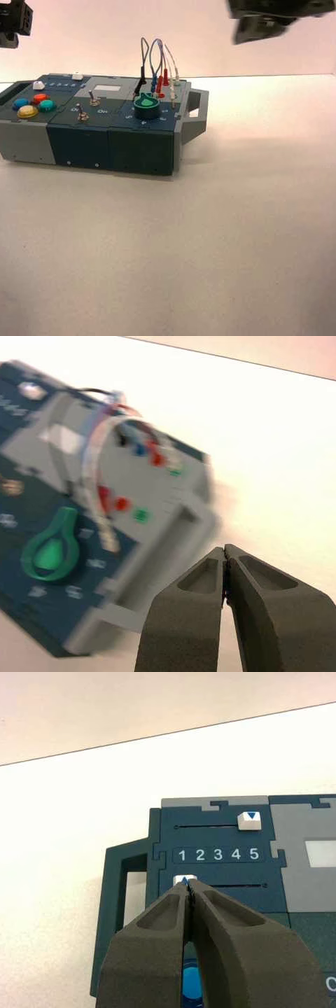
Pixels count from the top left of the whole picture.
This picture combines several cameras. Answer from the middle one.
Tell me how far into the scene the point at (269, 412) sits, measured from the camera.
The point at (269, 412) is at a depth of 397 mm.

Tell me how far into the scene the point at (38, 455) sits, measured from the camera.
The point at (38, 455) is at a depth of 334 mm.

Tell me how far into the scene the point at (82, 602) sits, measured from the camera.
The point at (82, 602) is at a depth of 260 mm.

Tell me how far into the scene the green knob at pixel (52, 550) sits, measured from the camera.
The green knob at pixel (52, 550) is at a depth of 264 mm.

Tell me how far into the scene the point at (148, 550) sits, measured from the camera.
The point at (148, 550) is at a depth of 269 mm.

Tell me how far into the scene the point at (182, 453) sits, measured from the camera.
The point at (182, 453) is at a depth of 305 mm.

